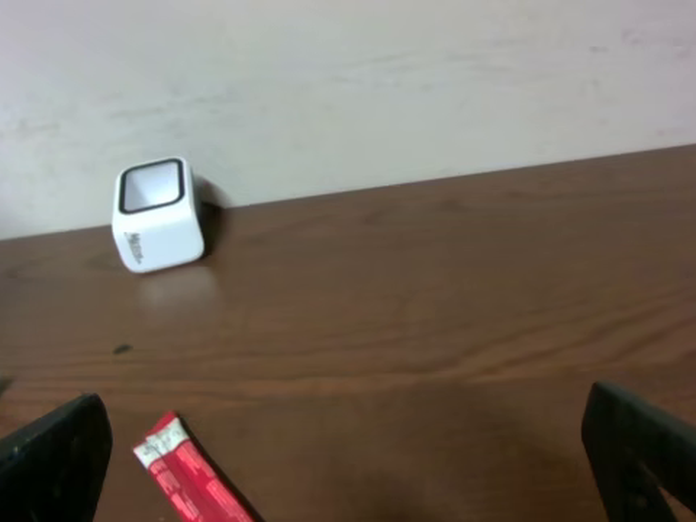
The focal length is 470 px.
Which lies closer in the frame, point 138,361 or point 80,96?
point 138,361

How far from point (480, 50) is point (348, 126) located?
0.171 meters

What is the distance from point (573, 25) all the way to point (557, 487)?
0.479m

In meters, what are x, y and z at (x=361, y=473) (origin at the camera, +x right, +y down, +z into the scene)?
(0.008, 0.122, 0.269)

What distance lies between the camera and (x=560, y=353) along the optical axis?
0.324 meters

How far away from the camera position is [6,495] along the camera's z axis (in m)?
0.069

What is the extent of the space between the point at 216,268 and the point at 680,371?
404 mm

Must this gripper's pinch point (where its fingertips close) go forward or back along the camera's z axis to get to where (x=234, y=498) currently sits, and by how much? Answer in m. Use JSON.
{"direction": "forward", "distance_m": 0.160}

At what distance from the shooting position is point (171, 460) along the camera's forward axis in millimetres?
281

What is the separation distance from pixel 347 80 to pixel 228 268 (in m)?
0.256

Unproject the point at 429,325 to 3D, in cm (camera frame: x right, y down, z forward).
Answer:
(6.4, 5.0, 36.9)

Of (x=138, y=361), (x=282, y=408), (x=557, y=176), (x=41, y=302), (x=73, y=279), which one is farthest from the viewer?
(x=557, y=176)

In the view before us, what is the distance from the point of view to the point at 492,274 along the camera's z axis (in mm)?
413

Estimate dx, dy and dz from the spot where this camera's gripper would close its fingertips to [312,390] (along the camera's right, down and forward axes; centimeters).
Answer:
(-2.3, 5.6, 23.4)

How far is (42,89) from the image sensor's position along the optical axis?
0.551 meters

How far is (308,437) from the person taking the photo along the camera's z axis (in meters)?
0.296

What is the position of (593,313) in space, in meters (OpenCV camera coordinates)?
(0.183, 0.039, 0.353)

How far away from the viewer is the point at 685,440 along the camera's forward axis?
70 millimetres

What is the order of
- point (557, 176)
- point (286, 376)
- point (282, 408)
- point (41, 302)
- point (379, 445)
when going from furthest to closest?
point (557, 176)
point (41, 302)
point (286, 376)
point (282, 408)
point (379, 445)

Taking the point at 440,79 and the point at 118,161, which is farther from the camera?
the point at 118,161

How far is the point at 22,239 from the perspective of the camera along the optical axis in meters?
0.643

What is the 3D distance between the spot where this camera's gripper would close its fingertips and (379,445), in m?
0.204

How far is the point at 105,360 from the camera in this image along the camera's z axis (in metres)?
0.391

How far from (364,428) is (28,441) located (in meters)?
0.242

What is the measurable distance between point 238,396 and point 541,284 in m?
0.256

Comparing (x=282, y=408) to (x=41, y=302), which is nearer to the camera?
(x=282, y=408)

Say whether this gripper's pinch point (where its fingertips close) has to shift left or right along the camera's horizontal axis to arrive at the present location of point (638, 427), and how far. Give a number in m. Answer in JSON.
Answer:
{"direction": "right", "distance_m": 0.050}
